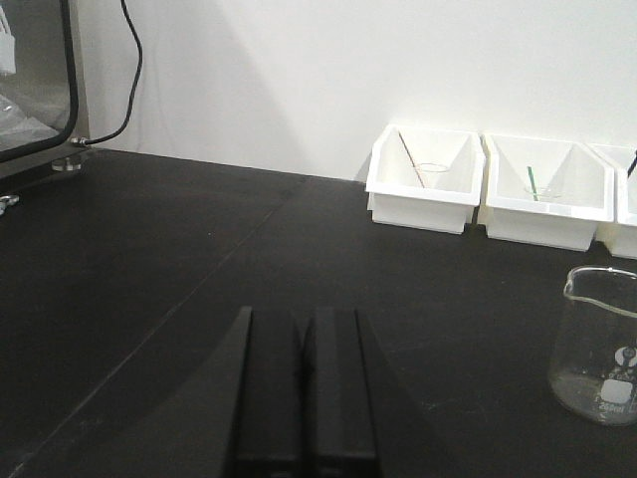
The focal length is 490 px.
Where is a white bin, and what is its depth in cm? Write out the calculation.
Pixel: (434, 194)
Edge pixels: (369, 170), (480, 185)
Size in pixels = √((480 - 369)² + (185 - 170)²) = 112 px
Real size ≈ 15.1 cm
Depth = focal length × real size / size in pixels = 490 × 15.1 / 112 = 66.1 cm
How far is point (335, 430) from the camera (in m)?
0.075
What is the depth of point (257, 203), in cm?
77.0
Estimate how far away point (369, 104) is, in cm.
88.1
